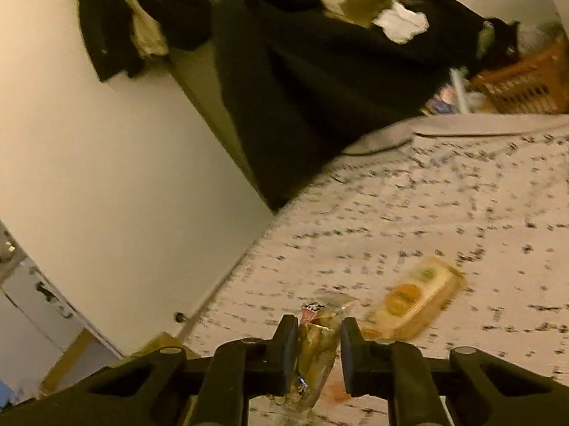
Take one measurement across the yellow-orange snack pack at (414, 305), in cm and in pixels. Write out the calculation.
Physical span ~ 4.3 cm
Endpoints: (393, 286), (432, 321)
Span in pixels = sqrt((432 - 393)**2 + (321 - 286)**2) = 52 px
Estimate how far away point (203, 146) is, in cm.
148.7
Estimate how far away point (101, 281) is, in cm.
117.1
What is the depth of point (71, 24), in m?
1.054
